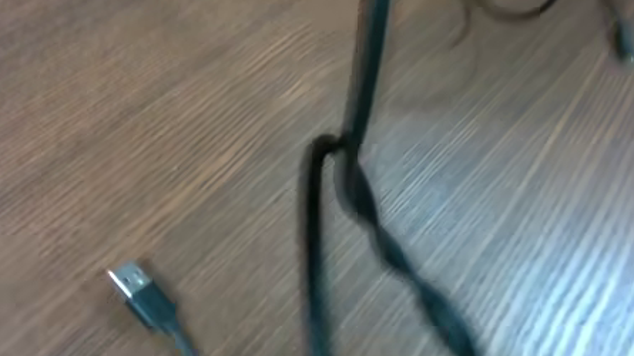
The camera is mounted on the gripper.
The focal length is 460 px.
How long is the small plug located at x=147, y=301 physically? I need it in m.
Around 0.034 m.
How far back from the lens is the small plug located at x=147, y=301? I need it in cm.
Around 18.3 cm.
